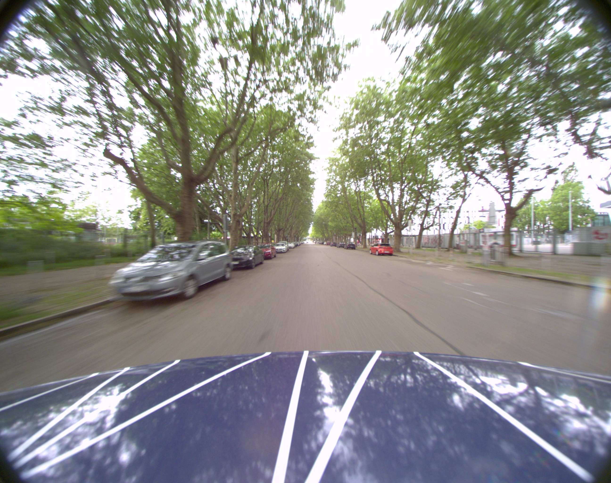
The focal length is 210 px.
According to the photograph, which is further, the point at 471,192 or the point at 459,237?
the point at 459,237

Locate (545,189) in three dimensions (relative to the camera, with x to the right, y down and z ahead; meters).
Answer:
(22.47, -5.12, 20.15)

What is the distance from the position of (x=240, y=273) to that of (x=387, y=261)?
1148 cm

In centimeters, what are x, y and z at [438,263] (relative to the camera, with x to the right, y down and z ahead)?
(999, 149, 1623)

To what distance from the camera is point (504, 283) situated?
8746 millimetres

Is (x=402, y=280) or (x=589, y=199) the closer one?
(x=402, y=280)

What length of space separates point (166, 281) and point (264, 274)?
5.96 meters

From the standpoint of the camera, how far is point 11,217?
19272mm

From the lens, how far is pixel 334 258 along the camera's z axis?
1953cm

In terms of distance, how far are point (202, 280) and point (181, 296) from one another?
118 centimetres

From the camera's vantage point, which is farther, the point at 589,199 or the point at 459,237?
the point at 589,199

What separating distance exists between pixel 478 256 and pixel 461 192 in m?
11.9

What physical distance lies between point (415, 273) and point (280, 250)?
2111cm

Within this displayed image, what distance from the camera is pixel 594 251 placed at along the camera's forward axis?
60.2ft

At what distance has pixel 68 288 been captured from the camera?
754 cm

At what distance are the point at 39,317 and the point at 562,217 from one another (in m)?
95.8

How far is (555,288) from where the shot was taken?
7.90m

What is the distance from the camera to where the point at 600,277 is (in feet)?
32.4

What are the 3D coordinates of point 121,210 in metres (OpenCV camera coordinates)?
(-34.06, -6.10, 39.37)

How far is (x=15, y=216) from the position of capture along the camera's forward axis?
62.6ft

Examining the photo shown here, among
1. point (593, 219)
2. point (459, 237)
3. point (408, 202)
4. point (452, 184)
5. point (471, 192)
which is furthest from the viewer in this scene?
point (593, 219)

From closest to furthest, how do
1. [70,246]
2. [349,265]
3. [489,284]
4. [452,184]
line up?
[489,284]
[349,265]
[70,246]
[452,184]

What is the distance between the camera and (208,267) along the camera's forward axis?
24.0 ft
